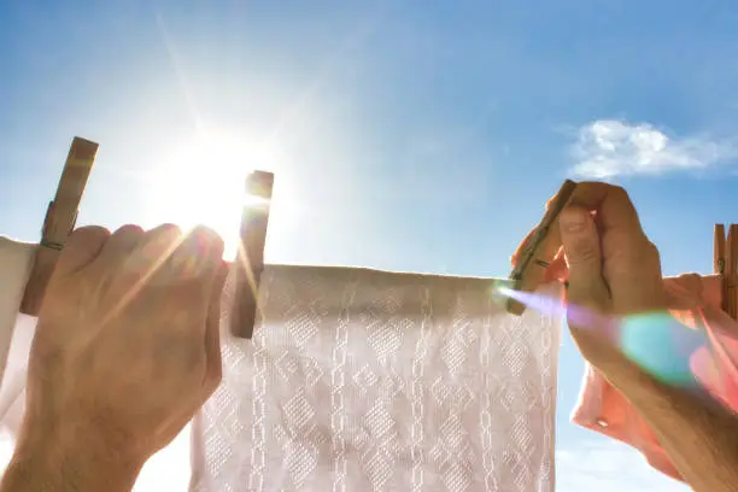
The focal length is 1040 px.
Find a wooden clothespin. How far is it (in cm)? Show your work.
Position in the image: (59, 221)
Endpoints: (27, 314), (87, 140)
Apparent span = √((87 - 27)² + (314 - 140)²) = 184 px
Actual span ≈ 7.5 cm
Distance = focal length × actual span / apparent span = 1040 × 7.5 / 184 = 42.4 cm
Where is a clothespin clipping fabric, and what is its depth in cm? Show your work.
Position in the image: (251, 253)
Endpoints: (240, 337), (261, 171)
Apparent span = √((261 - 240)² + (337 - 171)²) = 167 px
Actual span ≈ 7.1 cm
Distance = focal length × actual span / apparent span = 1040 × 7.1 / 167 = 44.2 cm
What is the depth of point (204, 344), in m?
0.465
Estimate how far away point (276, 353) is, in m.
0.473
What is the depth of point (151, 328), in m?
0.470
